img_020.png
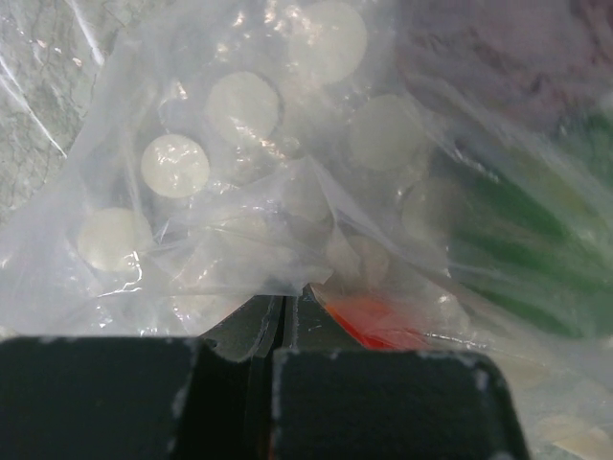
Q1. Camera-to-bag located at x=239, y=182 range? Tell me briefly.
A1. Close to 172 millimetres.

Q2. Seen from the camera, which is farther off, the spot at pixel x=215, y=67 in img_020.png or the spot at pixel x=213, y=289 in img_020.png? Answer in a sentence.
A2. That would be the spot at pixel x=213, y=289 in img_020.png.

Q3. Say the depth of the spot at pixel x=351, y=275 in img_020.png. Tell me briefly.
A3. Roughly 182 millimetres from the viewpoint.

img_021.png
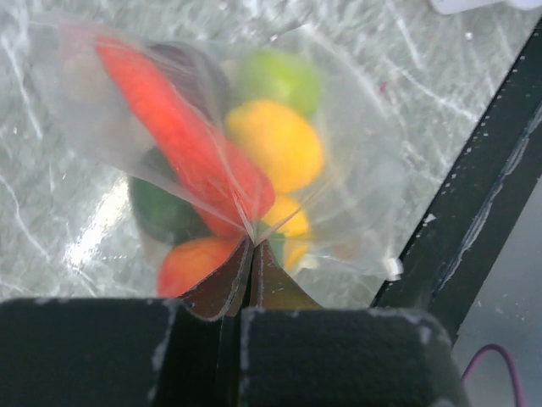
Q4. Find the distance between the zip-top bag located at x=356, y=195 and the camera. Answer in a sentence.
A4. The depth is 364 millimetres.

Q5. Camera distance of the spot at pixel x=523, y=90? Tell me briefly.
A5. Roughly 415 millimetres from the viewpoint.

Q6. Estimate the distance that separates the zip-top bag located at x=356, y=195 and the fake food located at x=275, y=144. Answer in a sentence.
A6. I get 131 millimetres.

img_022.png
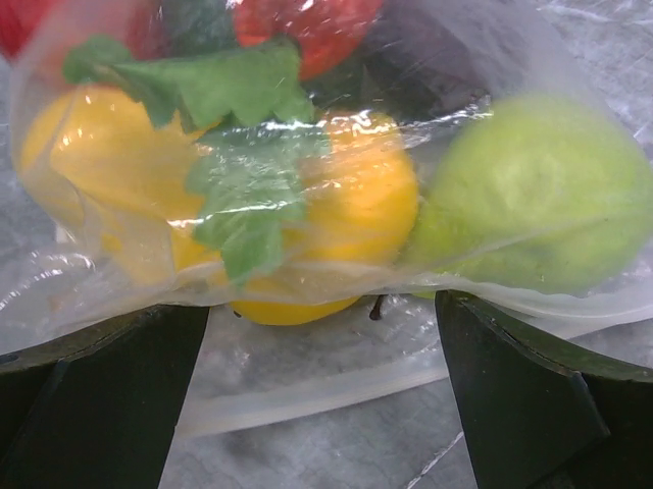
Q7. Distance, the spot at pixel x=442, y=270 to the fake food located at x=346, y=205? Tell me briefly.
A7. Around 43 millimetres, point to point.

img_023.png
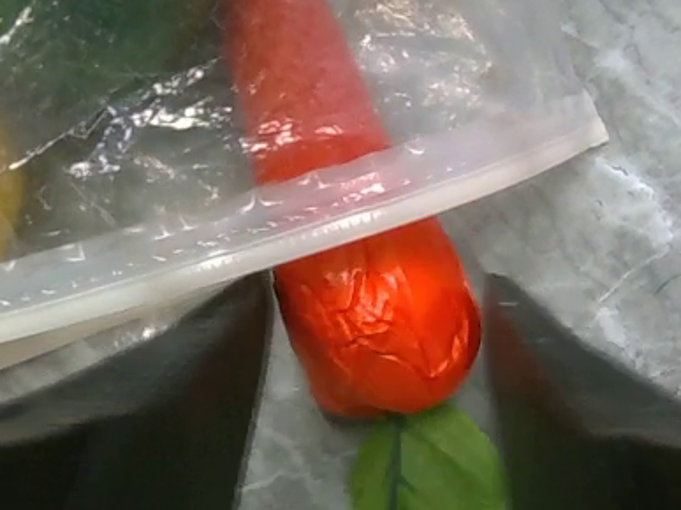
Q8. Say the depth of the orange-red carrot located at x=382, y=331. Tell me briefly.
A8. Somewhere near 132 millimetres.

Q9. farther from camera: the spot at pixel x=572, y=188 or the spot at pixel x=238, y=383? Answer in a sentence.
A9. The farther one is the spot at pixel x=572, y=188.

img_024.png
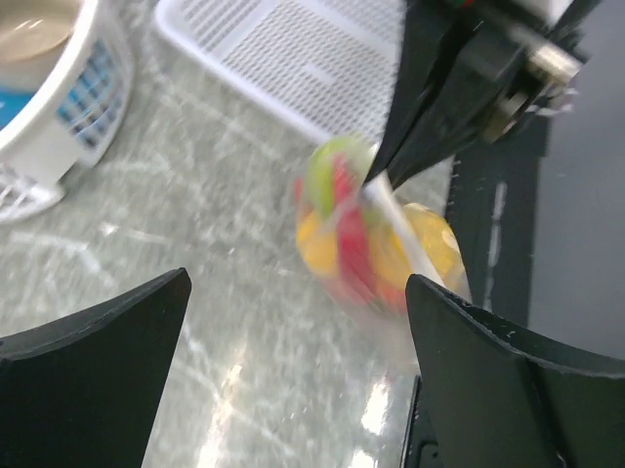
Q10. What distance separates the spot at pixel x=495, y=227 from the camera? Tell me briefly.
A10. 497 millimetres from the camera.

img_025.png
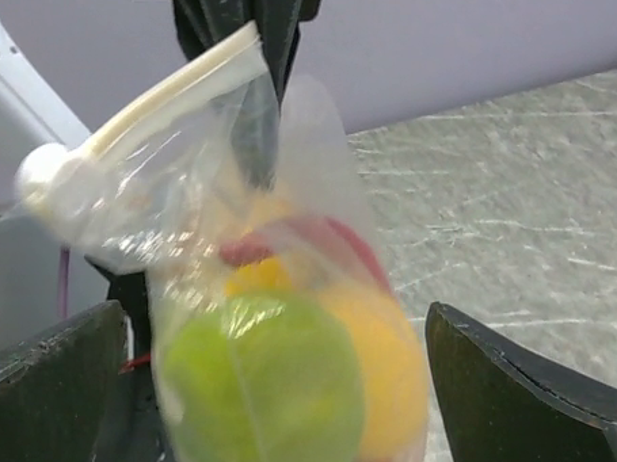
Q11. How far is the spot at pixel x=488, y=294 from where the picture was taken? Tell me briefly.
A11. Roughly 533 millimetres.

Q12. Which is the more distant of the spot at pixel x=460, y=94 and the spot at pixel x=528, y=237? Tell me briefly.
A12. Looks like the spot at pixel x=460, y=94.

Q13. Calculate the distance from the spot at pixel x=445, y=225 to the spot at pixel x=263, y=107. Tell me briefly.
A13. Straight line: 469 millimetres.

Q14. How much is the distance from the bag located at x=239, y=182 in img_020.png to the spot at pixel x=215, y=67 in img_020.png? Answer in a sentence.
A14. I'd say 49 millimetres.

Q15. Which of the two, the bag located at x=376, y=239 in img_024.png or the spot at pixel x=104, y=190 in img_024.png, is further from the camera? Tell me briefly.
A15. The spot at pixel x=104, y=190 in img_024.png, by depth.

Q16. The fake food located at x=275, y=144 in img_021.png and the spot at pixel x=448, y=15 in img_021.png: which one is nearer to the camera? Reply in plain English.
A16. The fake food located at x=275, y=144 in img_021.png, by the look of it.

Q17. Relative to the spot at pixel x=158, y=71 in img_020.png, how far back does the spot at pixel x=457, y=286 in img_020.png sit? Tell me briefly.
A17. 29 millimetres more distance.

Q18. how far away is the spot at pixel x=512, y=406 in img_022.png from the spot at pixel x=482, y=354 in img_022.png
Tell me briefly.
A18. Approximately 19 millimetres.

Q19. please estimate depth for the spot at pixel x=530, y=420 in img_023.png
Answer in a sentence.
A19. I'd say 87 millimetres.

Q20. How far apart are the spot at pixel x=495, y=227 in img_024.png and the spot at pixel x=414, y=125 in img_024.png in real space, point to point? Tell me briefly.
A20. Just about 355 millimetres.

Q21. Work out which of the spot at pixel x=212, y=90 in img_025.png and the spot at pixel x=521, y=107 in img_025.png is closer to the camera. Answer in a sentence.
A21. The spot at pixel x=212, y=90 in img_025.png is closer to the camera.

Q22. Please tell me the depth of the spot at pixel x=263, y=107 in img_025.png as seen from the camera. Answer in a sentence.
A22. I'd say 174 millimetres.

